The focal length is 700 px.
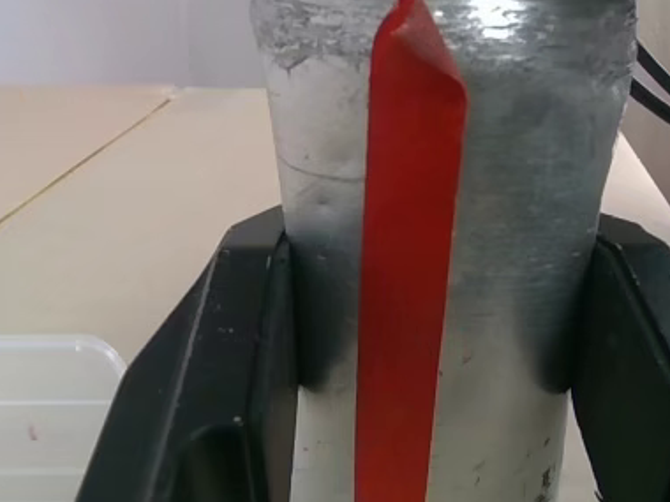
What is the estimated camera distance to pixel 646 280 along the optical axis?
73 millimetres

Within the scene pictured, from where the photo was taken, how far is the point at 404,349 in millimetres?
75

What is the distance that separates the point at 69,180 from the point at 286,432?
474 millimetres

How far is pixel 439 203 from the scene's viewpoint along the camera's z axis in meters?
0.07

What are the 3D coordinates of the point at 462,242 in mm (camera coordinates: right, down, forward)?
(13, -1, 70)

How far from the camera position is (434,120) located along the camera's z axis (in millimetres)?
64

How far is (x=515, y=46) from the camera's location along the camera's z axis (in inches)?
2.44

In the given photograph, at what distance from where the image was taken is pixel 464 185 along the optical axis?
0.07 metres

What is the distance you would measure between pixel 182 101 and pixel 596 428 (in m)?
0.63

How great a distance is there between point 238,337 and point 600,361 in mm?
41

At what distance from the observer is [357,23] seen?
0.212ft

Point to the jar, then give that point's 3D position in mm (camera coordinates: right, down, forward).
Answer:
[438,295], at (11, 4, 72)

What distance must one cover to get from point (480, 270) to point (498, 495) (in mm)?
35

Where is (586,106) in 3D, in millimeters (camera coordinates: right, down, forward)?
(25, -14, 67)

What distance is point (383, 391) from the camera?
0.08 meters
